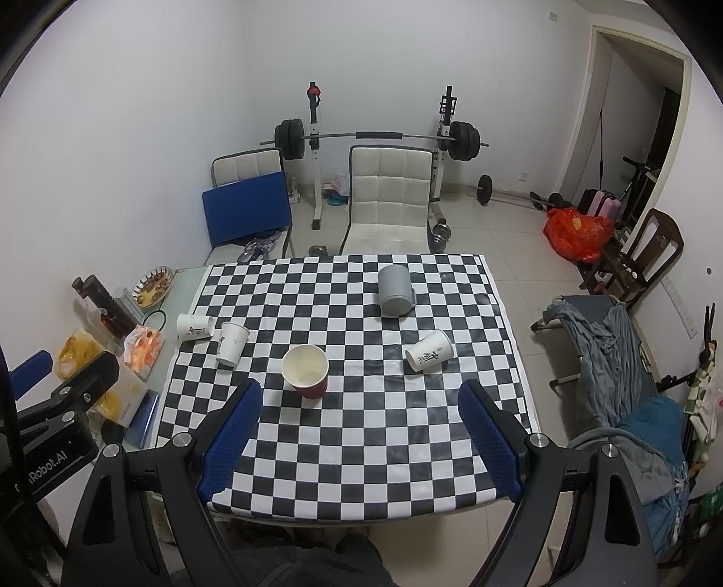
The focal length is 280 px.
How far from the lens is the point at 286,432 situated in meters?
0.531

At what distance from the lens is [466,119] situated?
193.8 cm

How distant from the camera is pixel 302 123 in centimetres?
192.7

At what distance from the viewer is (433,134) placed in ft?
6.786

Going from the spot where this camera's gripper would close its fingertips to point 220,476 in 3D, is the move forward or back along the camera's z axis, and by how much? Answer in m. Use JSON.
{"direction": "back", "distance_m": 0.057}

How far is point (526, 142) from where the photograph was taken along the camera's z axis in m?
2.045

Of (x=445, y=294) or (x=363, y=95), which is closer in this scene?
(x=445, y=294)

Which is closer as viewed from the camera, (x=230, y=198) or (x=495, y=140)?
(x=230, y=198)

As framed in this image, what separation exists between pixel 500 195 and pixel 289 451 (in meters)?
2.993

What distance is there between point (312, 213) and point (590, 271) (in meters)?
2.458

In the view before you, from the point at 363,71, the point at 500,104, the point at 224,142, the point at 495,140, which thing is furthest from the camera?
the point at 495,140

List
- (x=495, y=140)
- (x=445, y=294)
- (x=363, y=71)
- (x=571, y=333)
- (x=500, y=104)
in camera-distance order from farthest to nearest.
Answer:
(x=495, y=140) → (x=500, y=104) → (x=363, y=71) → (x=571, y=333) → (x=445, y=294)

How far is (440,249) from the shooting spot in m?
1.907

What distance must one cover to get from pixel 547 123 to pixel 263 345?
3058 millimetres

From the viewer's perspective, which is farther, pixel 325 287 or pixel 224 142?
pixel 224 142

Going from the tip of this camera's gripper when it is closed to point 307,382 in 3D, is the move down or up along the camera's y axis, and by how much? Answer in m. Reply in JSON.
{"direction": "down", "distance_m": 0.111}

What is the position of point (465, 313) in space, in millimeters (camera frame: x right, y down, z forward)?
(286, 18, 718)

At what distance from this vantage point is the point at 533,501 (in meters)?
0.051

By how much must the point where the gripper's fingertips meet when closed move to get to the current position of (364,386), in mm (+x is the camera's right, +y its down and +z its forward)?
(11, 139, 469)

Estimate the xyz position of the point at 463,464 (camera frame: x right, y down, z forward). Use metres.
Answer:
(0.215, 0.325, 0.479)

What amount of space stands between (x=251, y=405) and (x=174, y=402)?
64.3 cm

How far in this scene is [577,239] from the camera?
5.753ft

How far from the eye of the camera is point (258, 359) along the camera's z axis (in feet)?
2.092

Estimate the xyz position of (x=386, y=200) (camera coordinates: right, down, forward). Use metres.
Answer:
(0.142, -0.549, 1.372)

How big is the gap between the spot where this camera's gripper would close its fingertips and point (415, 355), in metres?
0.475

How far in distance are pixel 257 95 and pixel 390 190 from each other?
1544 millimetres

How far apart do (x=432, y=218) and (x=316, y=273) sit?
1693 millimetres
